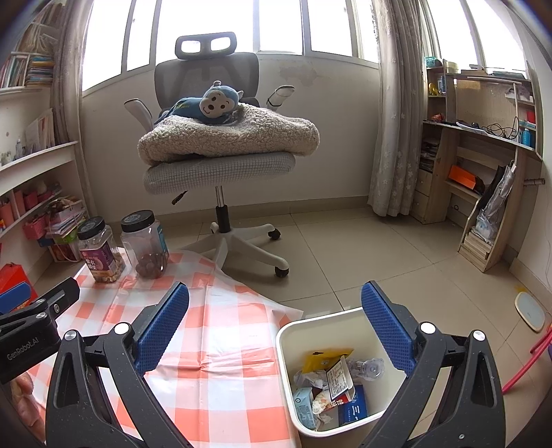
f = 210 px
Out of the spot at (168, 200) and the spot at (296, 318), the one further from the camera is the spot at (168, 200).
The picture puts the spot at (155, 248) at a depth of 0.468 m.
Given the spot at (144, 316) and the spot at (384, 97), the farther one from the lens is the spot at (384, 97).
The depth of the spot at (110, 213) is 1.184 m.
